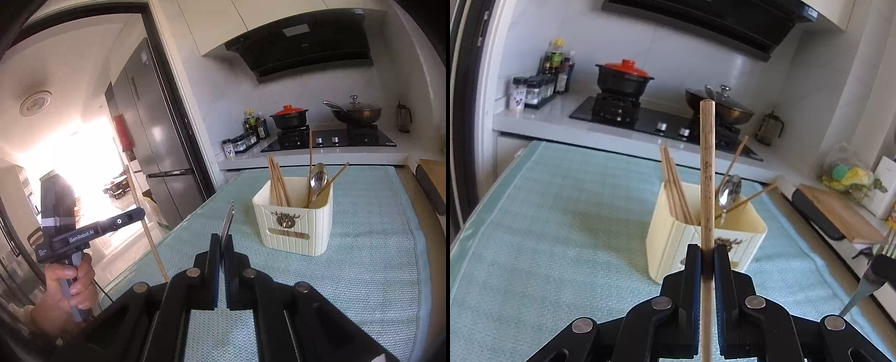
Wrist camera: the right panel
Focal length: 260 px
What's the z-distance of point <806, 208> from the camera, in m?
0.726 m
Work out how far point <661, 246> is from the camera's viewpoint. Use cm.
36.1 cm
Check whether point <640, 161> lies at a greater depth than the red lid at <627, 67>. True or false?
false
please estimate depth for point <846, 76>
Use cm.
85.6 cm
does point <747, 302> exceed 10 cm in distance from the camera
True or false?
false
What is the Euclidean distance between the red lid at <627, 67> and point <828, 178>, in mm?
948 mm
